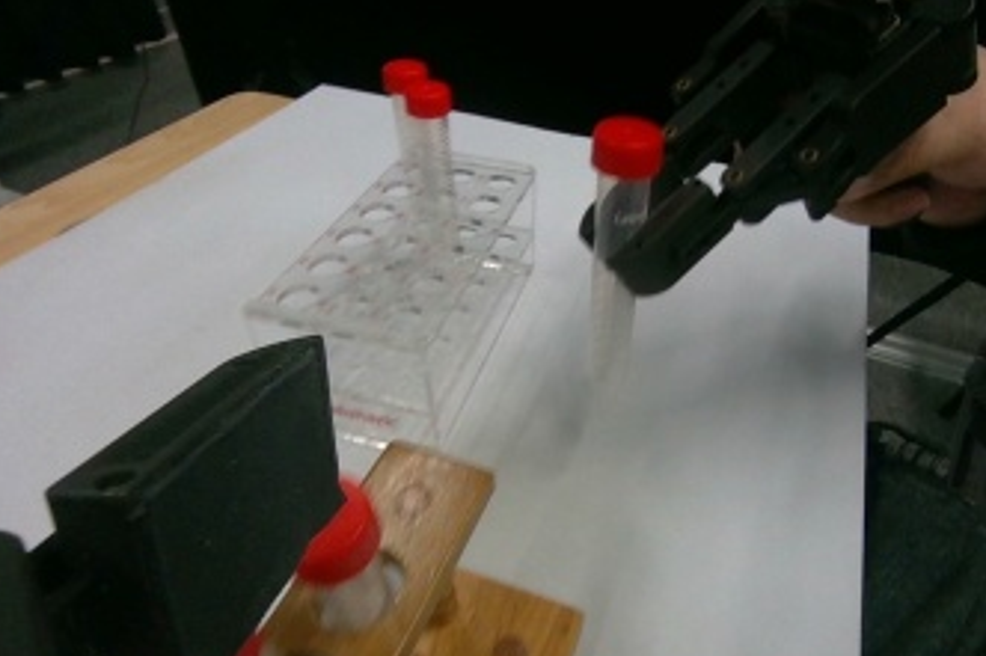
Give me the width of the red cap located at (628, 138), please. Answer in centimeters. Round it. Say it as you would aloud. two centimetres
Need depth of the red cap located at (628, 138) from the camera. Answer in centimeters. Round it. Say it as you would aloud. nineteen centimetres
